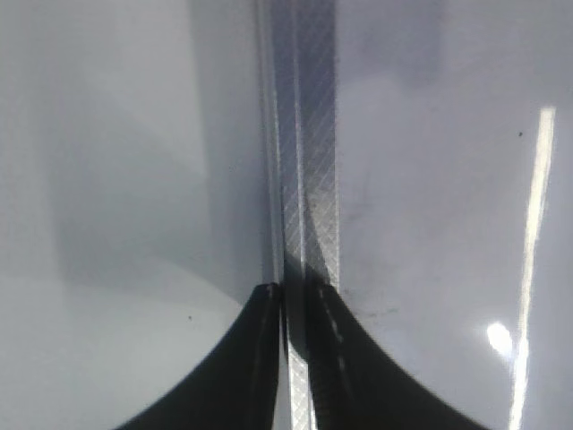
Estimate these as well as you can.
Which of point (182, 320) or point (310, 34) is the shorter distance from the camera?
Point (310, 34)
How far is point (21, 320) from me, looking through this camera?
131 mm
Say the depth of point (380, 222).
130 mm
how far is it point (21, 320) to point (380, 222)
110 mm
